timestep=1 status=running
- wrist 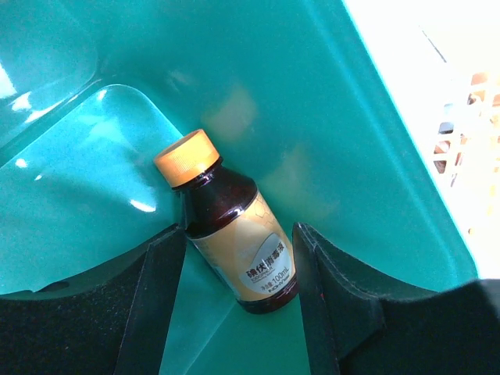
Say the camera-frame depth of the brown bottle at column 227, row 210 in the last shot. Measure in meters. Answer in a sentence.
The camera is 0.141 m from the brown bottle at column 227, row 210 in the last shot.

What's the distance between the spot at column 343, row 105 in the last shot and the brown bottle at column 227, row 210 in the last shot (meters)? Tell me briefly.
approx 0.070 m

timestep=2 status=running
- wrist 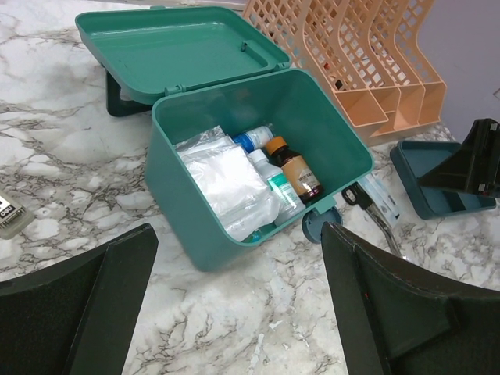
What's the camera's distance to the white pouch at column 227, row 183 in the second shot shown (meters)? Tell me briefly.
0.306 m from the camera.

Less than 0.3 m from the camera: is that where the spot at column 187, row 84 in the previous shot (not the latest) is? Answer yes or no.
Yes

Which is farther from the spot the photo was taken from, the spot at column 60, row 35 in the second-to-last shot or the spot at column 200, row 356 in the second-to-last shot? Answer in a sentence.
That's the spot at column 200, row 356 in the second-to-last shot.

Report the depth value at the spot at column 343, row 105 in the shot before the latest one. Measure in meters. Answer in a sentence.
That's 0.096 m.

